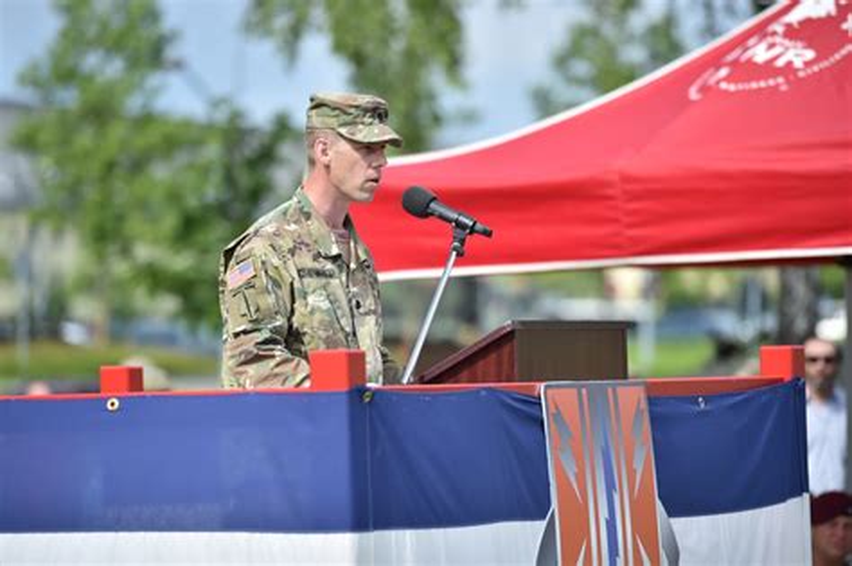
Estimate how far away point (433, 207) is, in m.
11.148
